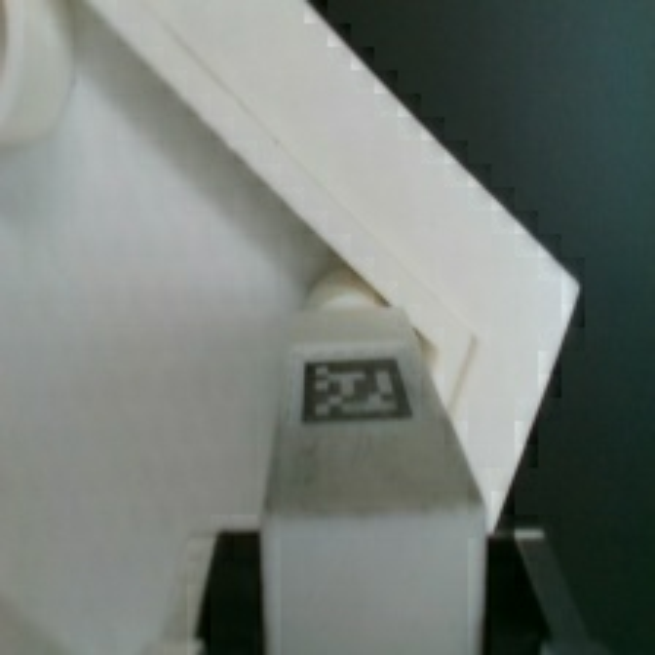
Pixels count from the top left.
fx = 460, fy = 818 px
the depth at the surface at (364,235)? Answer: 12.3 centimeters
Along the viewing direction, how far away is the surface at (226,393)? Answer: 15.6 centimeters
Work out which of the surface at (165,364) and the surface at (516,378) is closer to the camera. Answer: the surface at (516,378)
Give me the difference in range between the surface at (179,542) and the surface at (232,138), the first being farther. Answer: 4.3 centimeters
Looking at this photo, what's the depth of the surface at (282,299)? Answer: 15.2 centimeters
